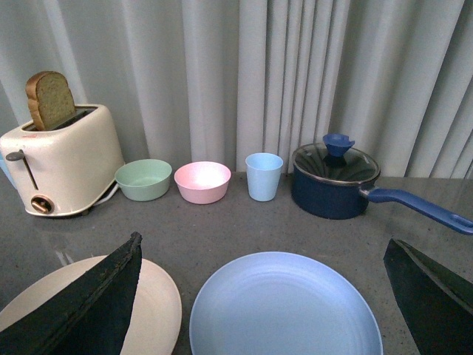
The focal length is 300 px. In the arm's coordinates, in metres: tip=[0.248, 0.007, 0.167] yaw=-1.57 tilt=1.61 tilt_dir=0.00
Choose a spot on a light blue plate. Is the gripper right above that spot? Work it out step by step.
Light blue plate: at (273, 302)
Where the gripper would land: below the picture
Gap right in the picture ~ 0.035 m
Gap up in the picture ~ 0.199 m
Picture right, in the arm's axes = (cos(yaw), sin(yaw)) = (cos(-1.57), sin(-1.57)) = (0.001, -1.000)
Picture up, in the arm's axes = (-sin(yaw), cos(yaw)) = (1.000, 0.001)
Move = gap right * picture right + gap up * picture up = 0.035 * (0.001, -1.000) + 0.199 * (1.000, 0.001) = (0.199, -0.035) m
New position = tip + move = (0.248, 0.007) + (0.199, -0.035) = (0.447, -0.028) m
Length of the move = sqrt(0.199**2 + (-0.035)**2) = 0.202 m
Lined up (within 0.02 m)? 0.202 >= 0.02, so no
